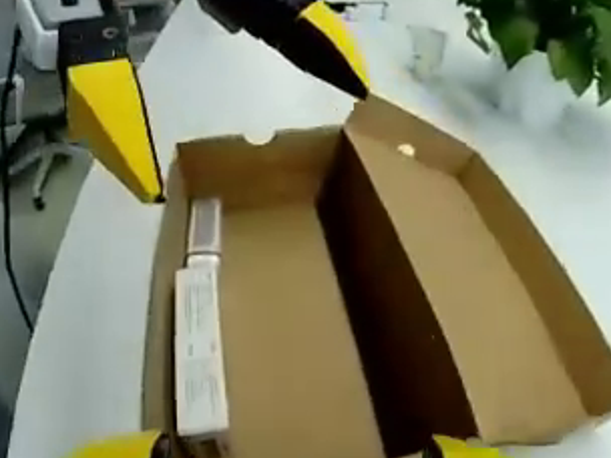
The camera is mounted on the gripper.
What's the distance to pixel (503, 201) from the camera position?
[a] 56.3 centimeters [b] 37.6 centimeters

[b]

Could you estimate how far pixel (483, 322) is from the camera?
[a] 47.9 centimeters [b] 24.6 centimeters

[b]

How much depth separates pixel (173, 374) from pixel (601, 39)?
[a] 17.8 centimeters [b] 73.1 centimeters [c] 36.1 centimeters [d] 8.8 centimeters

[a]

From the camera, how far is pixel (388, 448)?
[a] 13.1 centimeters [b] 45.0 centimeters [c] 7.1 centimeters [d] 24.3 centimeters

[d]

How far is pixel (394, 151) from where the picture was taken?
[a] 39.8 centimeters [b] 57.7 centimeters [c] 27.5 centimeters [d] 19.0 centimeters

[a]

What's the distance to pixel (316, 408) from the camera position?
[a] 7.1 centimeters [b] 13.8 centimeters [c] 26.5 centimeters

[c]

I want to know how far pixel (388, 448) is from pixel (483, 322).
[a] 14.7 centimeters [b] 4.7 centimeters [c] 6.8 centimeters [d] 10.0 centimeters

[d]

